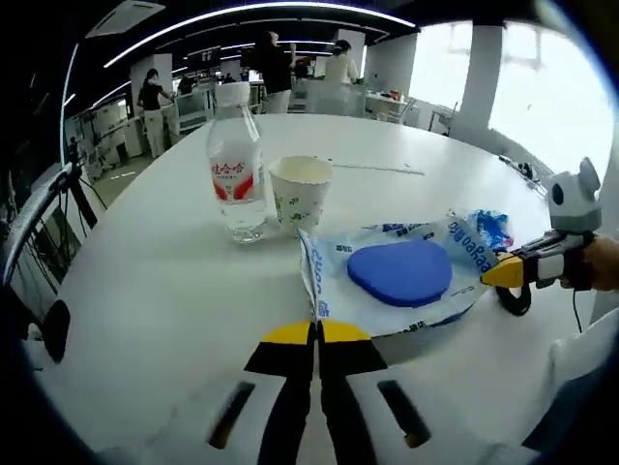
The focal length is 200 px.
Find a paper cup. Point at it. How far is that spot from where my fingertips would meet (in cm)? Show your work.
Where the fingertips would meet: at (311, 309), depth: about 12.4 cm
Paper cup: at (293, 202), depth: about 21.2 cm
Ahead = object depth - fingertip depth = 21.2 - 12.4 = 8.8 cm
Right of the fingertips: about -2.1 cm
Down from the fingertips: about -7.9 cm
Distance = sqrt(ahead^2 + right^2 + down^2) = sqrt(8.8^2 + (-2.1)^2 + (-7.9)^2) = 12.0 cm
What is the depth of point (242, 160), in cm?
17.0
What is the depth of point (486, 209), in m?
0.350
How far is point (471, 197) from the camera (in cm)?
38.3
